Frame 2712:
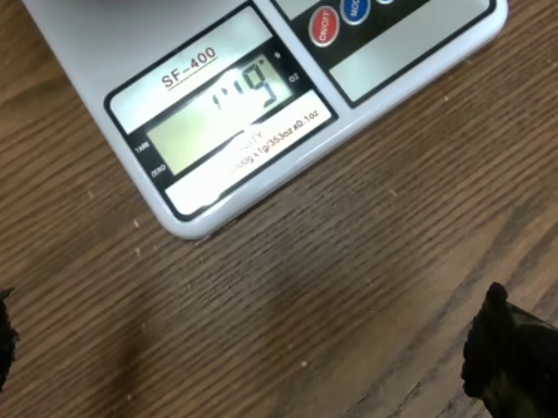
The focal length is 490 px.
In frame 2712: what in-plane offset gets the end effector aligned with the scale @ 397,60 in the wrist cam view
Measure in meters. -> right: 0.055 m, then up: 0.025 m
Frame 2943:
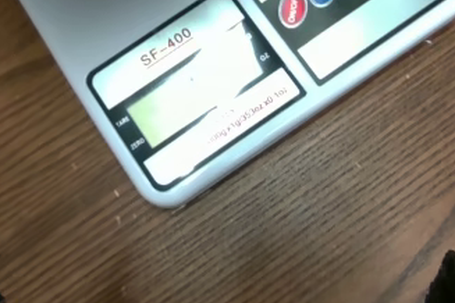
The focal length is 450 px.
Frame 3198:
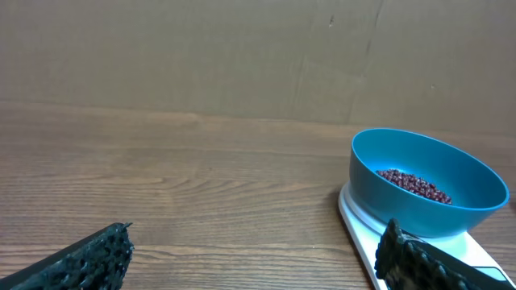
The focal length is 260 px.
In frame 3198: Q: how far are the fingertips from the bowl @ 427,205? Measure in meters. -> about 0.225 m
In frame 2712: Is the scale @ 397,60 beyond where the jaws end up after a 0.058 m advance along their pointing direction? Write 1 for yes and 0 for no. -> 1
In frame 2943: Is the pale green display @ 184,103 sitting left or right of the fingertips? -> left
